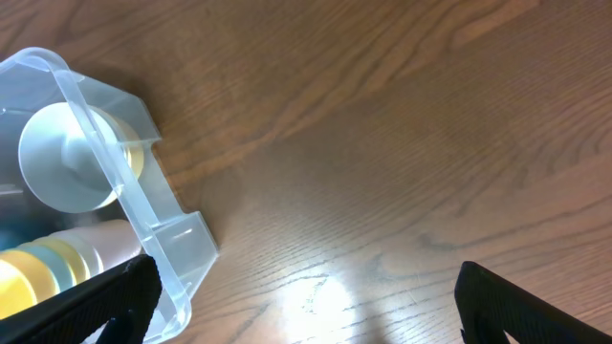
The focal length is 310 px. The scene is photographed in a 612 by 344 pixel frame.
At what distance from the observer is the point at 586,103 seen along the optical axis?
1.118 feet

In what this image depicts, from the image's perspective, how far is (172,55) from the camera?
380 mm

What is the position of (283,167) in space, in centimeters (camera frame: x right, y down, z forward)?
(-2.4, -0.4, 38.1)

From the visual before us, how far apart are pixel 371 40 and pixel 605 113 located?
0.270 meters

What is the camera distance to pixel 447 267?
14.75 inches

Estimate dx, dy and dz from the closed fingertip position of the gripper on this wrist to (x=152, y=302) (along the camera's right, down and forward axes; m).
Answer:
(-0.046, 0.005, -0.001)

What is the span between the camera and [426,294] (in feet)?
1.249

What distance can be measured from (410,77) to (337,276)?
255 millimetres

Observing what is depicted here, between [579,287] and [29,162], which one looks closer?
[29,162]

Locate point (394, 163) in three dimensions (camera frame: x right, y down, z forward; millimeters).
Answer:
(108, -8, 368)

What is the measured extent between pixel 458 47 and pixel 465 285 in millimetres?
335

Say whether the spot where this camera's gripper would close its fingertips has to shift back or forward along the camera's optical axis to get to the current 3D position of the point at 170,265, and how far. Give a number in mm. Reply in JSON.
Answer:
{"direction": "forward", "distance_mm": 182}

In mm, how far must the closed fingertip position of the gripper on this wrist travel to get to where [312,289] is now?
321

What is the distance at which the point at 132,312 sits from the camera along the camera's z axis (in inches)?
3.31

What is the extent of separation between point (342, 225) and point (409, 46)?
0.224 metres

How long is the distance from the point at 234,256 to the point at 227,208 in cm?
6.3

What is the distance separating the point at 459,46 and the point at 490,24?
0.129 feet

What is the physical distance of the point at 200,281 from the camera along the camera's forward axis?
0.348m

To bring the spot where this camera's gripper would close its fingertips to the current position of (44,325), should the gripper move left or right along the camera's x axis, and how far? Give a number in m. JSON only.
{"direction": "left", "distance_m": 0.047}

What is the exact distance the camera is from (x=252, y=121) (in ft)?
1.243

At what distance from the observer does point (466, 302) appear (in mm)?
89

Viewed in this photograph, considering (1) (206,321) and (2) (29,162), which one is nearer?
(2) (29,162)

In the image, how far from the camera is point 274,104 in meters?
0.374

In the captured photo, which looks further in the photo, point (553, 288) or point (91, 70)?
point (91, 70)

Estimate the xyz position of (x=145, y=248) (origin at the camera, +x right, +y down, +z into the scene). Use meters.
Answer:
(-0.133, 0.066, 0.261)
